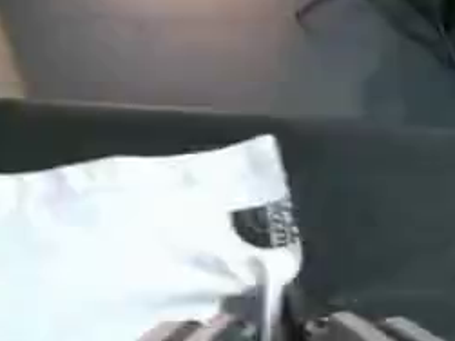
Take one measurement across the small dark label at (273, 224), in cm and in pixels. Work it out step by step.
Physical size ≈ 2.3 cm
Endpoints: (238, 233), (294, 219)
Apparent size = √((294 − 238)² + (233 − 219)²) = 58 px
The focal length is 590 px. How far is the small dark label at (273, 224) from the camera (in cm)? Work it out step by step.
Distance from the camera = focal length × physical size / apparent size = 590 × 2.3 / 58 = 23.4 cm
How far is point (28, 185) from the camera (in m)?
0.257
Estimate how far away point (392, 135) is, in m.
0.277
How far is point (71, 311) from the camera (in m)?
0.209
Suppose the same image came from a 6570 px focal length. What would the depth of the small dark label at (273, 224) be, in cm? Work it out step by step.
Distance from the camera = focal length × physical size / apparent size = 6570 × 2.3 / 58 = 260.5 cm
